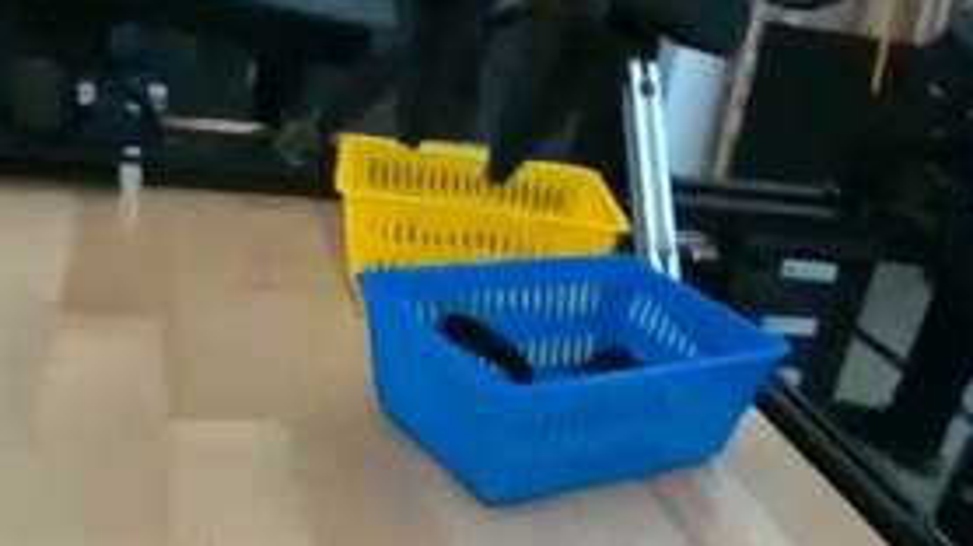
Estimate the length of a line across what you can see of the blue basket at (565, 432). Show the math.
Real size ~ 16.7 cm
Edges: (380, 391), (778, 363)
Apparent size = sqrt((778 - 380)**2 + (391 - 363)**2) = 399 px
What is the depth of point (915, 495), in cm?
48.3
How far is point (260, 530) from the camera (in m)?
0.39
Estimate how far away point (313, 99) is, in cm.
73.4
